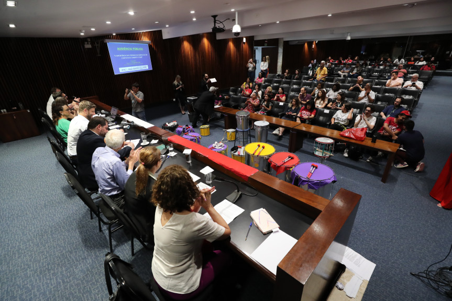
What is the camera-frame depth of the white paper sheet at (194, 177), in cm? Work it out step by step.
Edge pixels: (187, 171), (200, 178)
True size across the line of sight ~ 16.9 cm
Apparent size = sqrt((200 - 187)**2 + (178 - 171)**2) = 15 px
Focal length ~ 200 px
Depth = focal length * true size / apparent size = 200 * 16.9 / 15 = 225.3 cm
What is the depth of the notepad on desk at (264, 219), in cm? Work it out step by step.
Edge pixels: (254, 210), (272, 231)
True size across the line of sight ~ 22.9 cm
Apparent size = sqrt((272 - 254)**2 + (231 - 210)**2) = 28 px
Depth = focal length * true size / apparent size = 200 * 22.9 / 28 = 163.6 cm
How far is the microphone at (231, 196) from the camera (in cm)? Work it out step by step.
Edge pixels: (217, 177), (234, 203)
True size across the line of sight ~ 29.8 cm
Apparent size = sqrt((234 - 217)**2 + (203 - 177)**2) = 31 px
Depth = focal length * true size / apparent size = 200 * 29.8 / 31 = 192.3 cm
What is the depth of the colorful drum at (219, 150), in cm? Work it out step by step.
Edge pixels: (208, 146), (227, 153)
True size across the line of sight ~ 36.9 cm
Apparent size = sqrt((227 - 208)**2 + (153 - 146)**2) = 20 px
Depth = focal length * true size / apparent size = 200 * 36.9 / 20 = 369.0 cm
